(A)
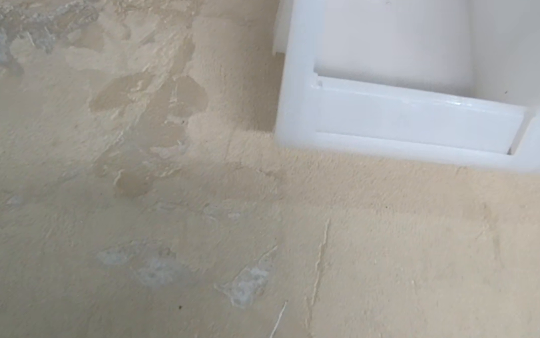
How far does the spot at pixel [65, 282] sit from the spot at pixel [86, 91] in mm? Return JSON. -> {"estimate_mm": 75}
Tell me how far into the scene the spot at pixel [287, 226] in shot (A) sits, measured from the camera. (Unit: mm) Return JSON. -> {"estimate_mm": 199}
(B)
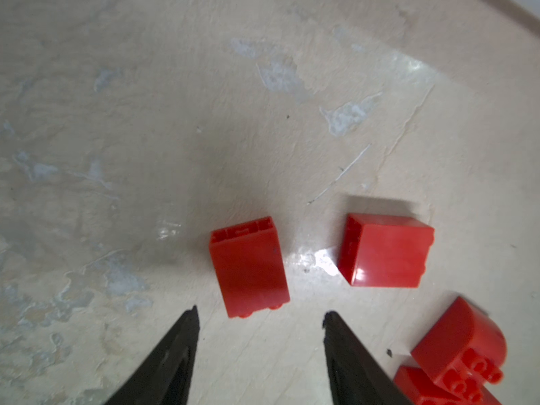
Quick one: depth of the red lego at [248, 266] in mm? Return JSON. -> {"estimate_mm": 106}
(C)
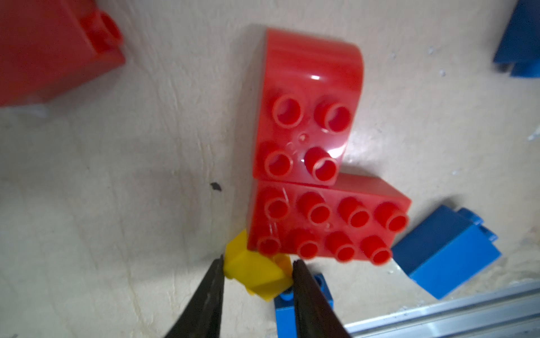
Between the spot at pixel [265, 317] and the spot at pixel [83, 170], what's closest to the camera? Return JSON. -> {"estimate": "spot at pixel [83, 170]"}
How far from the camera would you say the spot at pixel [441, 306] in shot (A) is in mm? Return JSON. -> {"estimate_mm": 197}
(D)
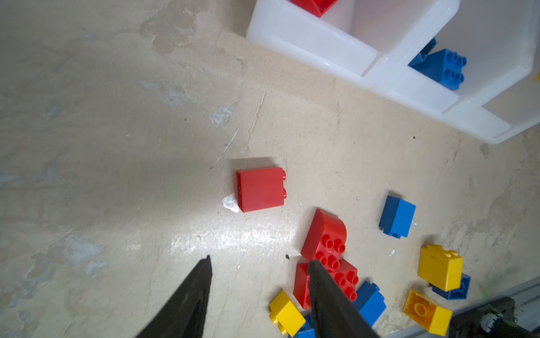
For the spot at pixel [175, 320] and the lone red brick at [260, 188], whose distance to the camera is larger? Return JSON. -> {"estimate": "lone red brick at [260, 188]"}
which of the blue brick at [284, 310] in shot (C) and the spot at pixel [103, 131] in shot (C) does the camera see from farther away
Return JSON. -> {"estimate": "blue brick at [284, 310] in shot (C)"}
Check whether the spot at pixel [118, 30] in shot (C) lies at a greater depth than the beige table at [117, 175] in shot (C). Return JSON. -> {"estimate": false}
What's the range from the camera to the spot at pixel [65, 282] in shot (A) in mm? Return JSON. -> {"estimate_mm": 184}
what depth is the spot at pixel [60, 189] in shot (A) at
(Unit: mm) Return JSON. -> {"estimate_mm": 194}
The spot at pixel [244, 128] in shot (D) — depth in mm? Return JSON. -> {"estimate_mm": 166}
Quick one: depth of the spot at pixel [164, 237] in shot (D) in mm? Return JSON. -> {"estimate_mm": 149}
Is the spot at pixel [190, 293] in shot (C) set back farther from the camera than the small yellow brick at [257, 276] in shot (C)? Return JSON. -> {"estimate": true}
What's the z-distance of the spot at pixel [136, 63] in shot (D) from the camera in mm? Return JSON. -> {"estimate_mm": 135}
